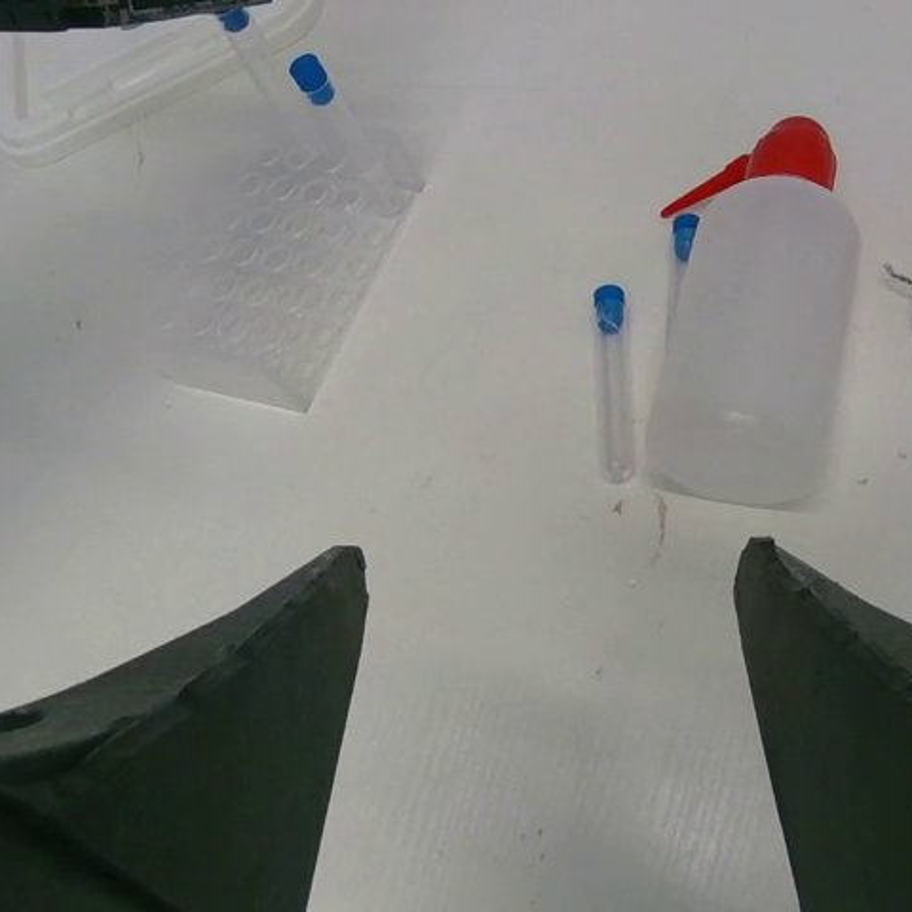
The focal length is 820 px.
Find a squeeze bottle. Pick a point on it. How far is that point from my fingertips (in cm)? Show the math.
Where the fingertips would meet: pixel (550, 561), depth ≈ 14.9 cm
Squeeze bottle: pixel (753, 342), depth ≈ 25.6 cm
Forward = object depth - fingertip depth = 25.6 - 14.9 = 10.7 cm
Right of the fingertips ≈ 6.2 cm
Down from the fingertips ≈ -5.5 cm
Straight-line distance = √(forward² + right² + down²) = √(10.7² + 6.2² + (-5.5)²) = 13.5 cm
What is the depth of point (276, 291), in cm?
39.2
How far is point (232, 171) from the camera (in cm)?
44.1
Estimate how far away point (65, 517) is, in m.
0.362
